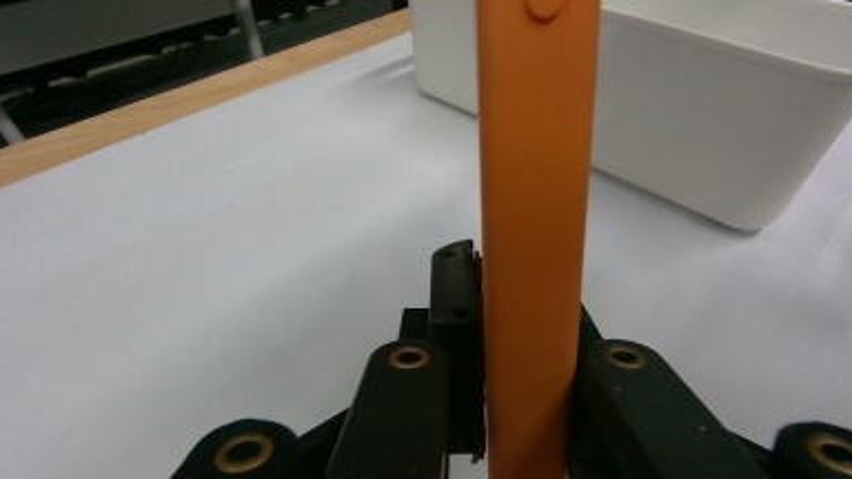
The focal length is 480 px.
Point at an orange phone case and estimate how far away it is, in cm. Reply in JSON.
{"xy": [535, 34], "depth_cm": 5.5}
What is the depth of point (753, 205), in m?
0.248
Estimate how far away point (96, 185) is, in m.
0.292
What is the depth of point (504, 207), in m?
0.063
